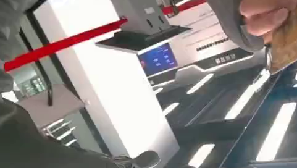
How far from the point at column 62, row 61 is the point at column 194, row 59? [feet] Round it.
Answer: Roughly 14 ft
From where the camera stands, is the point at column 124, row 135 or the point at column 194, row 59 closer?
Answer: The point at column 124, row 135
Can you tell how far the point at column 245, row 147 is from the camera? [feet] Round it.
Answer: Roughly 10 ft
Could you tell me how far apart the point at column 63, row 77 and the point at column 124, row 135 really are? [feet] Round it.
Answer: Roughly 4 ft
